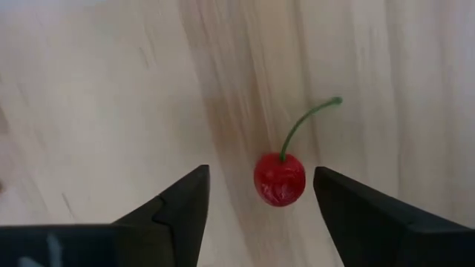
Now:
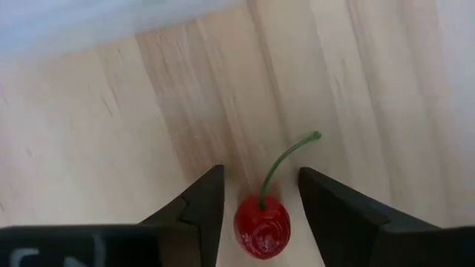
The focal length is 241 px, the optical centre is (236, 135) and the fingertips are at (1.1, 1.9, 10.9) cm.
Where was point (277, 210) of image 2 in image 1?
[295, 166]
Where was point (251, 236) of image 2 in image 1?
[270, 184]
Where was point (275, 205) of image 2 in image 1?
[294, 161]
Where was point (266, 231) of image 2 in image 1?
[285, 180]
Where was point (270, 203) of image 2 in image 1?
[289, 158]
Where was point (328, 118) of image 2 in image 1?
[350, 85]
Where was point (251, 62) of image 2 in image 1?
[284, 24]
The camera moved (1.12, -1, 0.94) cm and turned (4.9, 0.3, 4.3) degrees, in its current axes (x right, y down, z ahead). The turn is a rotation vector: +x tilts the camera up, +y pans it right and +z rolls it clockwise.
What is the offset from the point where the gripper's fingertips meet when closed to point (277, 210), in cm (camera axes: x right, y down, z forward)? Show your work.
Match in image 1: (295, 166)
Lens distortion: small
With the camera's turn undone = (295, 166) rotated by (-4.9, -0.3, -4.3) degrees = (297, 183)
Shift in y = 183 - 210 = -27 px
Pixels from centre = 183 - 135 = 48 px
Depth = (focal length · move down - pixels from centre · move ahead) / shift = (241 · (-1) - 48 · 0.94) / (-27) = (-241 - 45.12) / (-27) = -286.12 / (-27) = 10.6 cm
Right of the camera = (x - centre x) · depth / focal length = (277 - 236) · 10.6 / 241 = 1.8 cm
Down from the camera = (y - centre y) · depth / focal length = (210 - 135) · 10.6 / 241 = 3.3 cm
From the fingertips = (right, down, depth) - fingertips = (1.8, 3.3, 10.6) - (1.1, 1.9, 10.9) = (0.7, 1.4, -0.3) cm
Between the fingers? maybe
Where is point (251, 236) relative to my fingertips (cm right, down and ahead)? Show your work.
Match in image 1: (270, 184)
Lens distortion: small
With the camera's turn undone = (270, 184) rotated by (-4.9, -0.3, -4.3) degrees = (274, 203)
Shift in y = 203 - 236 = -33 px
Pixels from centre = 203 - 135 = 68 px
Depth = (focal length · move down - pixels from centre · move ahead) / shift = (241 · (-1) - 68 · 0.94) / (-33) = (-241 - 63.92) / (-33) = -304.92 / (-33) = 9.2 cm
Right of the camera = (x - centre x) · depth / focal length = (251 - 236) · 9.2 / 241 = 0.6 cm
Down from the camera = (y - centre y) · depth / focal length = (236 - 135) · 9.2 / 241 = 3.9 cm
From the fingertips = (right, down, depth) - fingertips = (0.6, 3.9, 9.2) - (1.1, 1.9, 10.9) = (-0.5, 2.0, -1.7) cm
Between the fingers? maybe
